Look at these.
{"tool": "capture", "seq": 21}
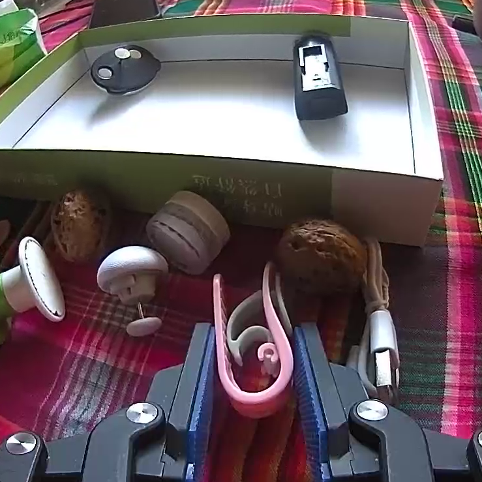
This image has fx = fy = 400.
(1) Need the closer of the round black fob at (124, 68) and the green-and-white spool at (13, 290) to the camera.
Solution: The green-and-white spool.
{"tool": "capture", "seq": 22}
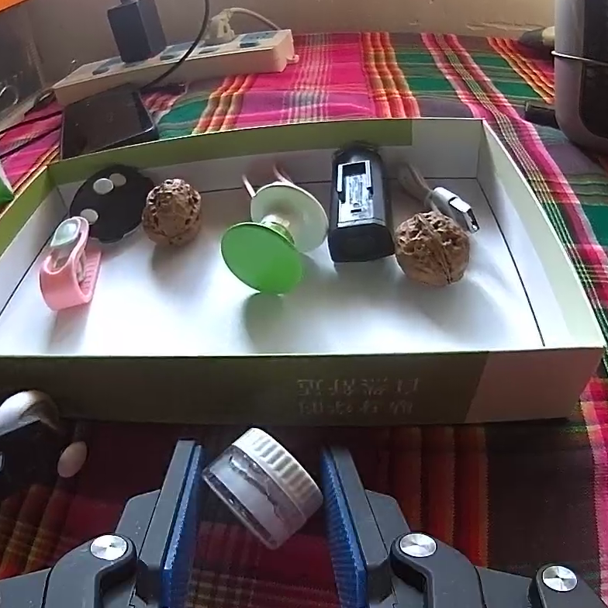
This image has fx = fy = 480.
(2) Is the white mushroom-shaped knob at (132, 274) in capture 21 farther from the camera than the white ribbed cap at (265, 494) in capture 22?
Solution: Yes.
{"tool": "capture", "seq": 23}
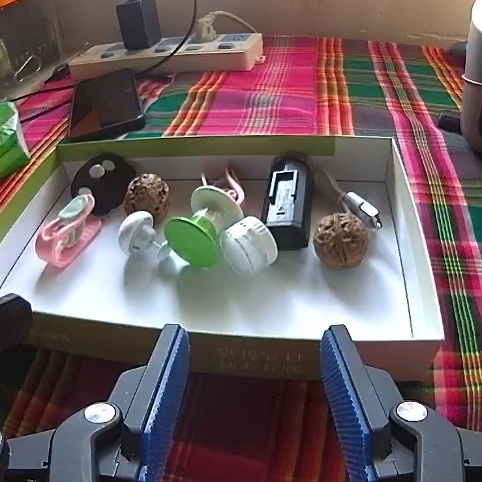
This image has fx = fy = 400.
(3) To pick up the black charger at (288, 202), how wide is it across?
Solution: Approx. 1.0 inches.
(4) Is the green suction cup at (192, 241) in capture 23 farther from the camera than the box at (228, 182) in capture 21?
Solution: Yes.
